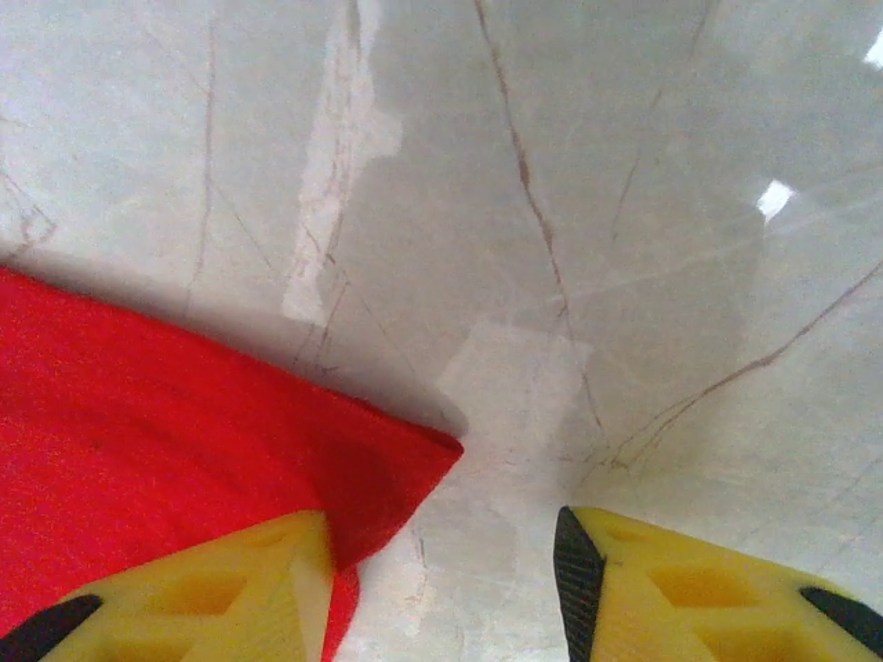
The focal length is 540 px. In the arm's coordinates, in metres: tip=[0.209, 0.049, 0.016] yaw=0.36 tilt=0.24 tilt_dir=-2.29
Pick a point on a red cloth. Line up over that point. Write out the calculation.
Red cloth: pixel (152, 442)
Going straight down, the gripper lands at: (454, 494)
Gap right in the picture ~ -0.057 m
Gap up in the picture ~ 0.008 m
Picture right, in the arm's axes = (cos(yaw), sin(yaw)) = (cos(0.36), sin(0.36)) = (0.936, 0.352)
Picture up, in the arm's axes = (-sin(yaw), cos(yaw)) = (-0.352, 0.936)
Move = gap right * picture right + gap up * picture up = -0.057 * (0.936, 0.352) + 0.008 * (-0.352, 0.936) = (-0.056, -0.013) m
Target = tip + move = (0.209, 0.049) + (-0.056, -0.013) = (0.153, 0.036) m
Length of the move = sqrt((-0.056)**2 + (-0.013)**2) = 0.057 m
Already lined up (within 0.02 m)? 0.057 >= 0.02, so no
